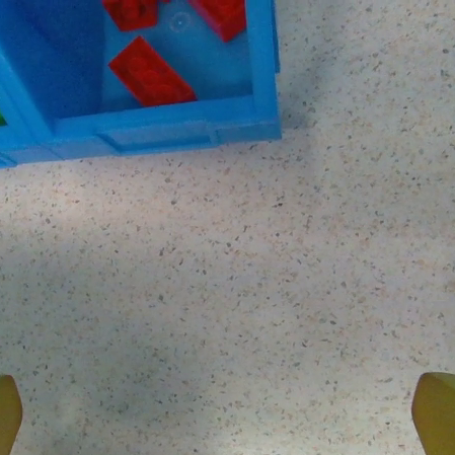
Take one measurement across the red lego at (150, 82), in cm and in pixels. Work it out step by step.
Actual size ~ 3.1 cm
Opposite edges: (136, 97), (169, 65)
Size in pixels = sqrt((169 - 136)**2 + (97 - 65)**2) = 46 px
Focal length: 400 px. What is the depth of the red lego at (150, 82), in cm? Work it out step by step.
Distance = focal length * actual size / size in pixels = 400 * 3.1 / 46 = 27.0 cm
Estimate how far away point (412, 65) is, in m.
0.257
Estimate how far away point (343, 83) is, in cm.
26.7
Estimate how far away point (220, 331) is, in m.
0.260
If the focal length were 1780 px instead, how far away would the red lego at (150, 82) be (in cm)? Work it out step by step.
Distance = focal length * actual size / size in pixels = 1780 * 3.1 / 46 = 120.0 cm
